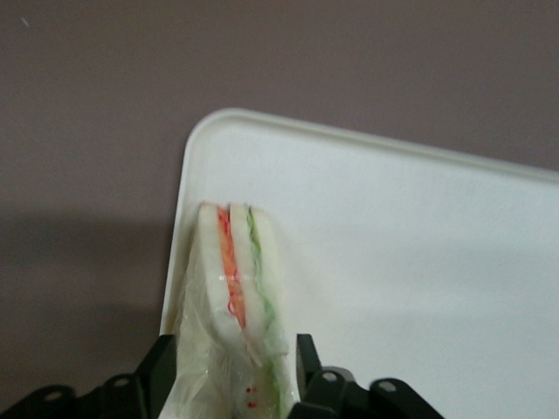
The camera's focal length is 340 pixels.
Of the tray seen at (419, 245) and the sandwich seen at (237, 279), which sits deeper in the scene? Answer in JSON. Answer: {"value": "tray"}
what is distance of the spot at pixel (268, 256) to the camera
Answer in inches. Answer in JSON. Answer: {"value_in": 9.1}
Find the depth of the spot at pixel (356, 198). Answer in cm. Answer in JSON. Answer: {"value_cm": 26.3}
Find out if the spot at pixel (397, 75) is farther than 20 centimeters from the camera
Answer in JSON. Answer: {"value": true}
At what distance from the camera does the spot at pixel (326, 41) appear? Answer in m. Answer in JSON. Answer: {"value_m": 0.256}
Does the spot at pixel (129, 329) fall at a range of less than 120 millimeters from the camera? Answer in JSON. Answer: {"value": false}
